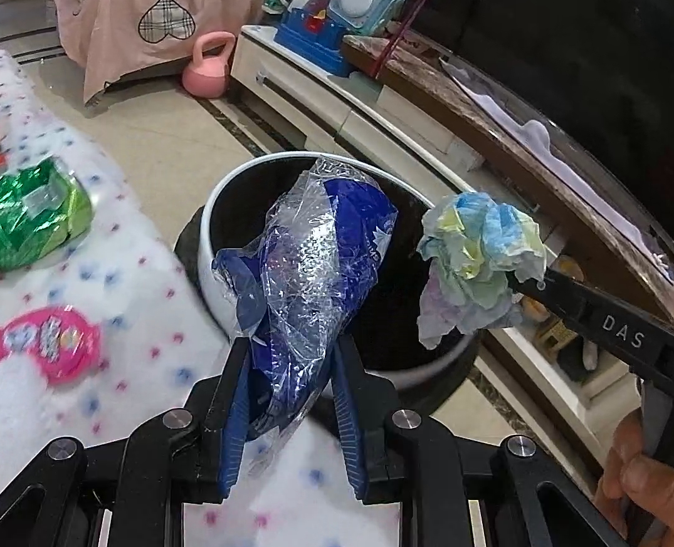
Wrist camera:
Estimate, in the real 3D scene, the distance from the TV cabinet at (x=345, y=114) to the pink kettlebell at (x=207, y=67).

About 63.9cm, straight-line.

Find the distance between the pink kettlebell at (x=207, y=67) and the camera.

Its depth is about 122.1cm.

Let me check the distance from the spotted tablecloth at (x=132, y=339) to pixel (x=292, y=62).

Estimated: 108.4cm.

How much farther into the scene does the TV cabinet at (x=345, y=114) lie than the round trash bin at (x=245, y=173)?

70.9cm more distance.

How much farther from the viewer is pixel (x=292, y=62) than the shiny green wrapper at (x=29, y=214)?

Pixel (x=292, y=62) sits 85.6cm further back.

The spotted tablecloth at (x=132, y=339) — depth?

Looks like 19.1cm.

